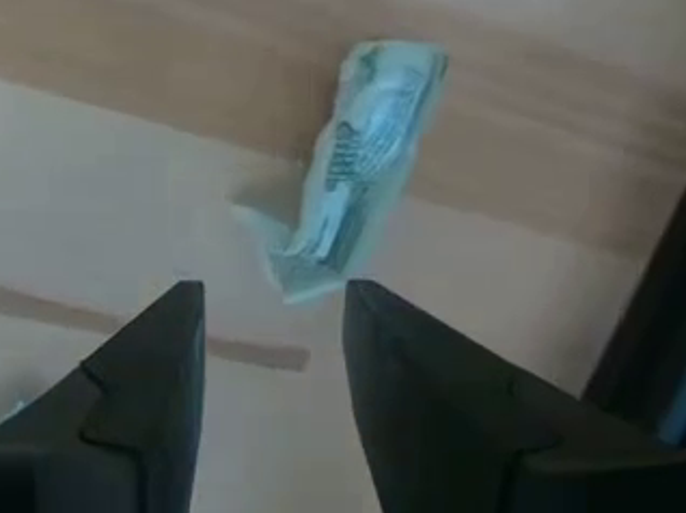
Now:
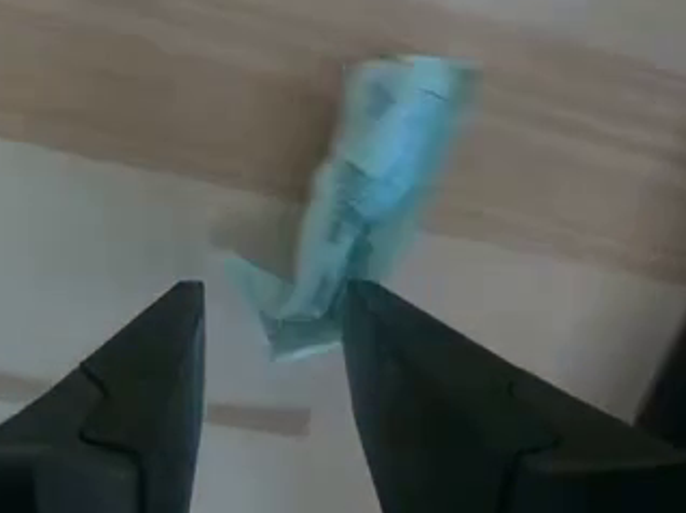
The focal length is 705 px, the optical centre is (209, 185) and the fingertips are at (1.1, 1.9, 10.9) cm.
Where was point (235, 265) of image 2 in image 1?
[246, 215]
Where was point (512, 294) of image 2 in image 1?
[485, 257]
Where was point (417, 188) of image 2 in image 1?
[402, 154]
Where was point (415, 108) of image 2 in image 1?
[399, 82]
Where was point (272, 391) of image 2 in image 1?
[277, 330]
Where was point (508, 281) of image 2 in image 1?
[481, 245]
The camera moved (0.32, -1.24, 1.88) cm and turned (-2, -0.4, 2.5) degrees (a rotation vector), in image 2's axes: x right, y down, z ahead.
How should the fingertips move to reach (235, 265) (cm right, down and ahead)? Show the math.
Same point in image 1: (246, 215)
Lens distortion: small
Corrected for the turn = (246, 215) rotated by (2, 0.4, -2.5) degrees = (252, 189)
Disparity in y = 189 - 265 = -76 px
Pixels from centre = 189 - 185 = 4 px
Depth = (focal length * move down - pixels from centre * move ahead) / disparity = (705 * (-1.24) - 4 * 1.88) / (-76) = (-874.2 - 7.52) / (-76) = -881.72 / (-76) = 11.6 cm
Right of the camera = (x - centre x) * depth / focal length = (235 - 209) * 11.6 / 705 = 0.4 cm
Down from the camera = (y - centre y) * depth / focal length = (265 - 185) * 11.6 / 705 = 1.3 cm
Offset = (right, down, depth) - fingertips = (0.4, 1.3, 11.6) - (1.1, 1.9, 10.9) = (-0.7, -0.6, 0.7) cm
Between the fingers? maybe
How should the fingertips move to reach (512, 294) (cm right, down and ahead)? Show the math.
Same point in image 1: (485, 257)
Lens distortion: small
Corrected for the turn = (485, 257) rotated by (2, 0.4, -2.5) degrees = (492, 220)
Disparity in y = 220 - 294 = -74 px
Pixels from centre = 220 - 185 = 35 px
Depth = (focal length * move down - pixels from centre * move ahead) / disparity = (705 * (-1.24) - 35 * 1.88) / (-74) = (-874.2 - 65.8) / (-74) = -940 / (-74) = 12.7 cm
Right of the camera = (x - centre x) * depth / focal length = (512 - 209) * 12.7 / 705 = 5.5 cm
Down from the camera = (y - centre y) * depth / focal length = (294 - 185) * 12.7 / 705 = 2.0 cm
Offset = (right, down, depth) - fingertips = (5.5, 2.0, 12.7) - (1.1, 1.9, 10.9) = (4.4, 0.1, 1.8) cm
Between the fingers? no
